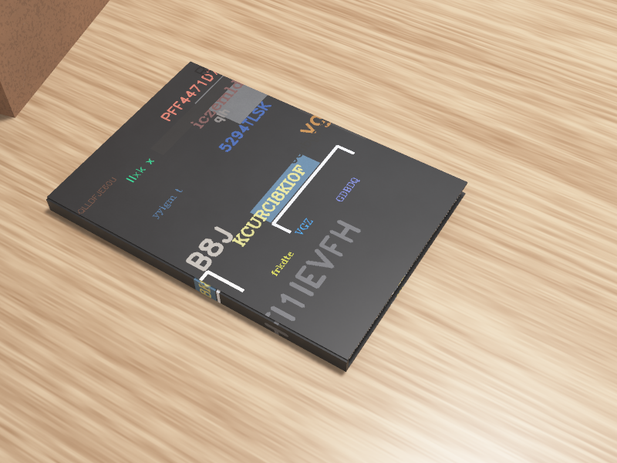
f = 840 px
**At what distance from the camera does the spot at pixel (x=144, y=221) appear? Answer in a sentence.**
It's 43.5 centimetres away.

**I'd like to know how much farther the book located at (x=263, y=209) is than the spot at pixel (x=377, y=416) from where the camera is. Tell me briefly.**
About 6.1 centimetres.

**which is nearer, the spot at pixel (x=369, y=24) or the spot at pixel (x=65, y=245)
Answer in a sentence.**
The spot at pixel (x=65, y=245) is closest.

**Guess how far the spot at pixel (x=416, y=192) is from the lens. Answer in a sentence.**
It's 44.5 centimetres away.

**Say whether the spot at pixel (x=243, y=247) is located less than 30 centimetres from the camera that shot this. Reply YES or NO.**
NO

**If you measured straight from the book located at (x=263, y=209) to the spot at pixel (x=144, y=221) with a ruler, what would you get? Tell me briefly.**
About 6.2 centimetres apart.

